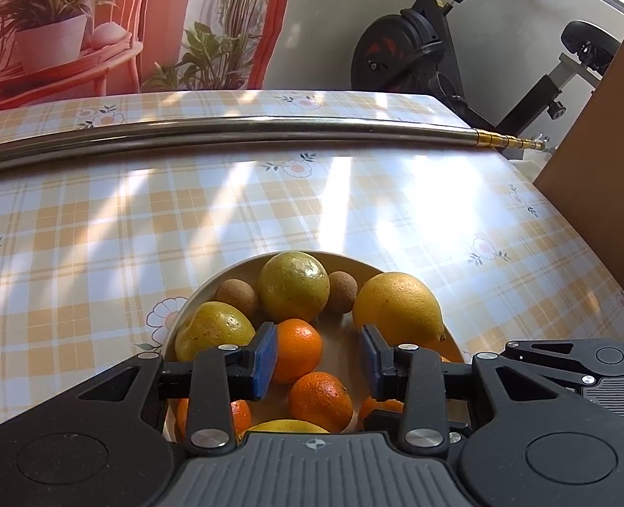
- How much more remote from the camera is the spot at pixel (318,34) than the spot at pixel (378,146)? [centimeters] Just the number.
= 90.1
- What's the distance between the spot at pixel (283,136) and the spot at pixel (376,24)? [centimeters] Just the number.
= 120.1
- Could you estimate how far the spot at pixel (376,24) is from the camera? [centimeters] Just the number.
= 123.9
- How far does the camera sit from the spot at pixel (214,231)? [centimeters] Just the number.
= 28.8
